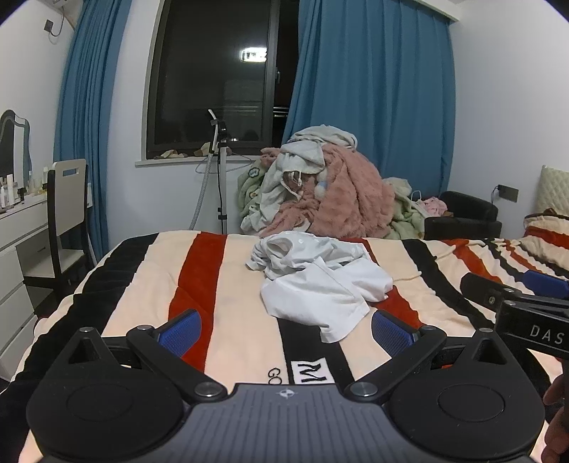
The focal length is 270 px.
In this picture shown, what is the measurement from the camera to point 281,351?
1.139 ft

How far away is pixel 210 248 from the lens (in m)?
0.660

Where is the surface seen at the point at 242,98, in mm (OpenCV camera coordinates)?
(-319, -1053, 1634)

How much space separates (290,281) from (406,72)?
1963 millimetres

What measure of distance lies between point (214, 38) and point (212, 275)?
1.833 m

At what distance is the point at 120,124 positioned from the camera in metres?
1.433

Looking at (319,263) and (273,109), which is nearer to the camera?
(319,263)

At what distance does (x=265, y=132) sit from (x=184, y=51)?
90.4 centimetres

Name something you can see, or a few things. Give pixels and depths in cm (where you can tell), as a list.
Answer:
- chair (68, 214): 96.4 cm
- crumpled white shirt (320, 281): 46.0 cm
- tripod stand (222, 167): 136.9 cm
- white dresser (18, 228)
- black armchair (462, 214)

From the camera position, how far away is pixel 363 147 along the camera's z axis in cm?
172.1

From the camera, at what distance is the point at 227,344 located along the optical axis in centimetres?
35.2

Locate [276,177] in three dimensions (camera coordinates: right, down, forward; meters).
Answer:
(-0.053, -0.353, 1.296)

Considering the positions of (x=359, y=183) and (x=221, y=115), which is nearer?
(x=359, y=183)

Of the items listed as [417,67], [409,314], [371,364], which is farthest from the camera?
[417,67]

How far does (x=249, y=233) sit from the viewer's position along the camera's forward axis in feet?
4.578

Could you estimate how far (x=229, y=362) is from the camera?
0.320 metres

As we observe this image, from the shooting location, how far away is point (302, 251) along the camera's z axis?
0.526 meters

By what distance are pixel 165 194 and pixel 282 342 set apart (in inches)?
63.25
